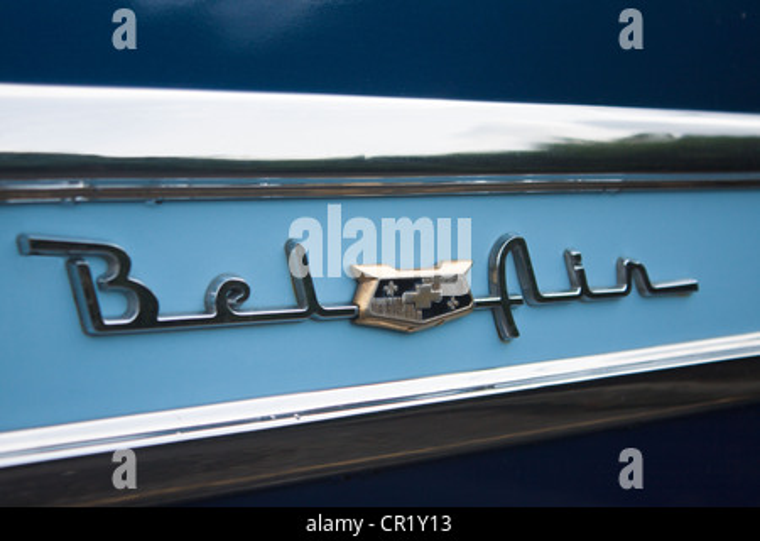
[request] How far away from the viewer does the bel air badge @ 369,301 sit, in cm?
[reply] 68.5
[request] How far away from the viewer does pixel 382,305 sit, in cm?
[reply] 68.9
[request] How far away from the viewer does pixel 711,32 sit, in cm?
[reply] 78.5
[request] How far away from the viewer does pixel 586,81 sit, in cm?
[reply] 74.8
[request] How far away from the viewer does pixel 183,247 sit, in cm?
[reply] 64.8
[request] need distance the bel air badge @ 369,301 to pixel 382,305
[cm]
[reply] 0.8
